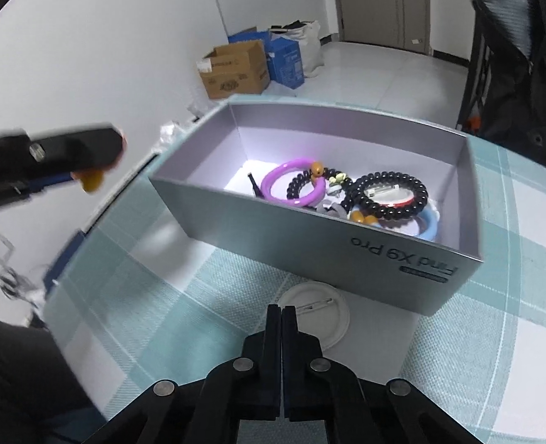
The box at (407, 273) sits 4 inches from the camera.
Out of the white round pin badge at (316, 311) and the point at (357, 53), the one further from the camera is the point at (357, 53).
The point at (443, 56) is at a depth of 59 inches.
The 3D distance between the box at (407, 273) and the white round pin badge at (316, 311) comes to 2 inches.
Relative to the point at (221, 145), the point at (119, 110) is further back by 24 inches.
